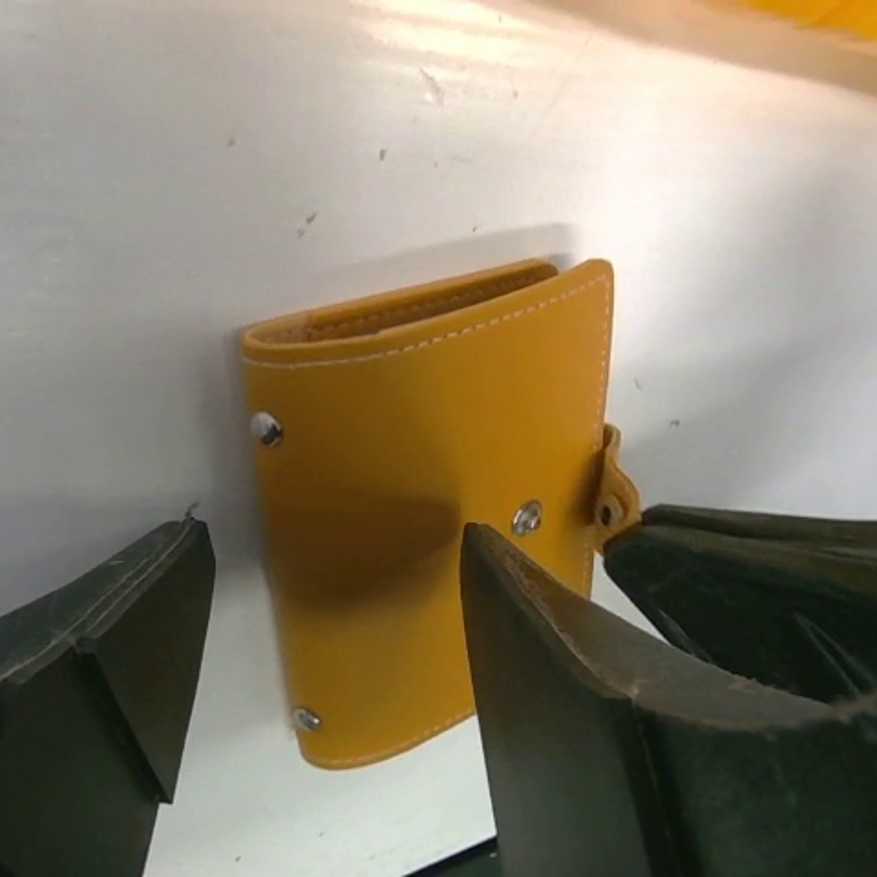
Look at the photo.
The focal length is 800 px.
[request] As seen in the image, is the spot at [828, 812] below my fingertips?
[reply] Yes.
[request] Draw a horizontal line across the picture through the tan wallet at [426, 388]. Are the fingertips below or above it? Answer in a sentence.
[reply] In the picture, the fingertips are below the tan wallet at [426, 388].
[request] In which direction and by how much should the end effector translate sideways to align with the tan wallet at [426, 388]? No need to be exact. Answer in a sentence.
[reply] With respect to the gripper tips, the lateral displacement of the tan wallet at [426, 388] is 17 mm right.
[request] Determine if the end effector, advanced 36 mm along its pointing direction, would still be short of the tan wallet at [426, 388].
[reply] no
